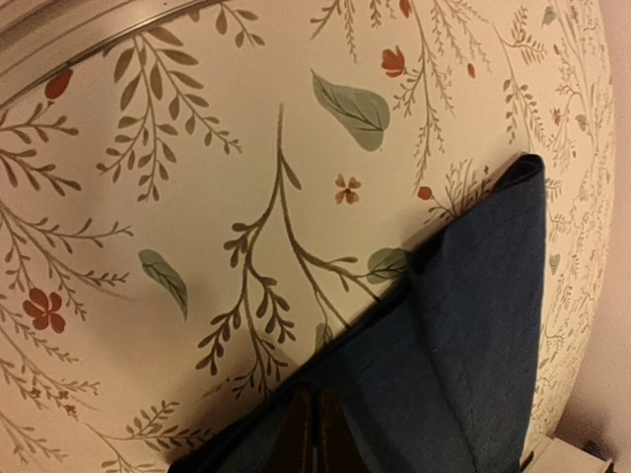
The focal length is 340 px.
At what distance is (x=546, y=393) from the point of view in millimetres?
356

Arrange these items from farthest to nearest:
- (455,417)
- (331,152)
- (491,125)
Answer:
1. (455,417)
2. (491,125)
3. (331,152)

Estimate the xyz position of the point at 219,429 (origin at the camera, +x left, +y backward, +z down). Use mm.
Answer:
(36, -111, 76)

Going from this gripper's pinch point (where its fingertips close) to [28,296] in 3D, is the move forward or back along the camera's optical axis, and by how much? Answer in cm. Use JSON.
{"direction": "back", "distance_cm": 2.4}

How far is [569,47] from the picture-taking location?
17.3 cm

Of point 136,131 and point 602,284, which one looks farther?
point 602,284

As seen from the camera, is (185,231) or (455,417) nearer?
(185,231)

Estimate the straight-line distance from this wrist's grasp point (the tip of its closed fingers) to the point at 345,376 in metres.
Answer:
0.039

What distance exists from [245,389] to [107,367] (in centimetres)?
5.0

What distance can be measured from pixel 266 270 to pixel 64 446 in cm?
10.4

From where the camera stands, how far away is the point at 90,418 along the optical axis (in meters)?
0.086

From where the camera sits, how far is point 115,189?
3.05 inches

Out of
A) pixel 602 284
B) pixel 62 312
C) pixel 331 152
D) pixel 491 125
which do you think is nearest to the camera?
pixel 62 312

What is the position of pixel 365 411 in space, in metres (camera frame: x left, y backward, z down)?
(-0.025, -0.142, 0.085)

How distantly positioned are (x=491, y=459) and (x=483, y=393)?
0.620 feet

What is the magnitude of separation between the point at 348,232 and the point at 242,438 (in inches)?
3.55

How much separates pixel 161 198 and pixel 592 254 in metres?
0.415

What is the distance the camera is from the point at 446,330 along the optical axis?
14.1cm

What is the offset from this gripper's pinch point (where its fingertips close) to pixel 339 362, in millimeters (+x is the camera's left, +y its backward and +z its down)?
(-10, -32, 0)

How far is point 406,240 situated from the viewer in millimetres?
130

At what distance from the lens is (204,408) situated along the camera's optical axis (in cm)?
10.6

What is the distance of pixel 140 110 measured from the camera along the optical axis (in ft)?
0.248

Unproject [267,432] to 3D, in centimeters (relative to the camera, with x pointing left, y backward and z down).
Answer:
(1.8, -11.6, 7.9)

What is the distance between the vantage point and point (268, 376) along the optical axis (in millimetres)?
115

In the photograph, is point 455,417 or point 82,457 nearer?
point 82,457

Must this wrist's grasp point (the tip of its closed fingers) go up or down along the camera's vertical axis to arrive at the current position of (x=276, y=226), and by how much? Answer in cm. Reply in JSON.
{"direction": "up", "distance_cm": 5.4}

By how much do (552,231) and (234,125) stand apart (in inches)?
9.21
